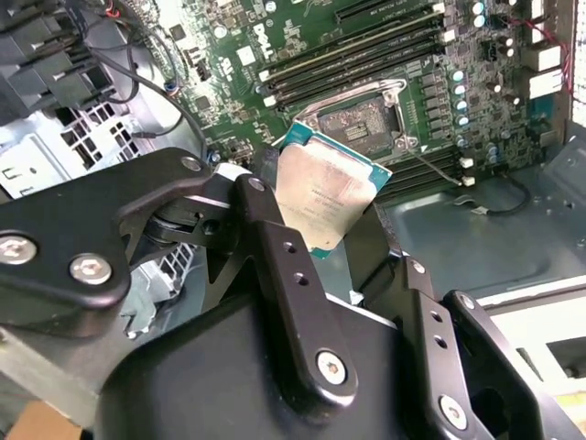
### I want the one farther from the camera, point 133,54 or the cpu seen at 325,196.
point 133,54

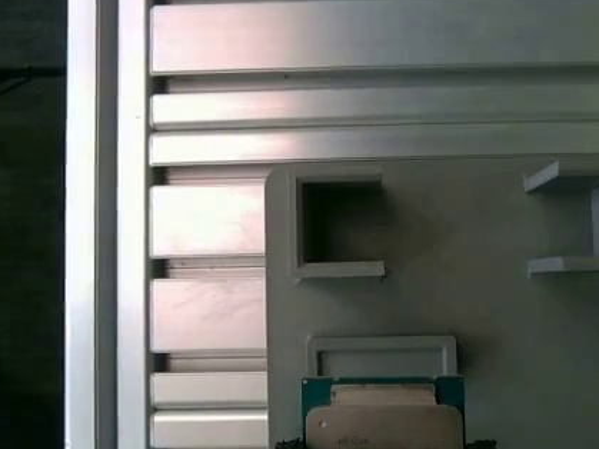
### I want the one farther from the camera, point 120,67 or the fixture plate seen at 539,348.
point 120,67

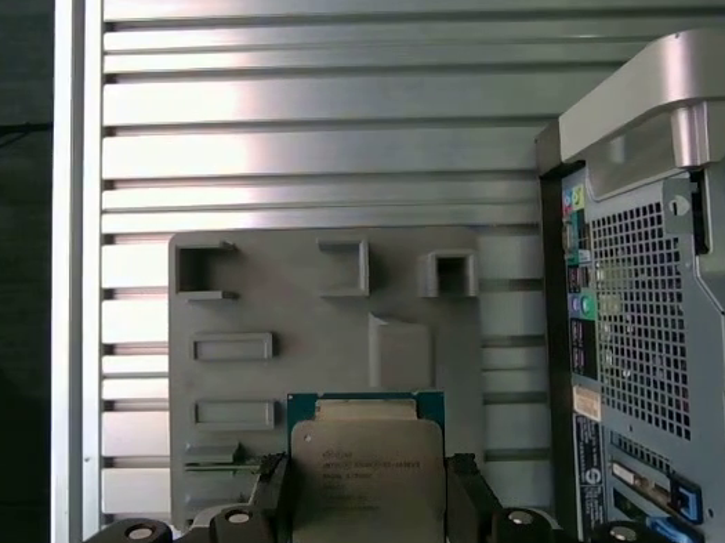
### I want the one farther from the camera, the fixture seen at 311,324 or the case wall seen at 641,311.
the fixture

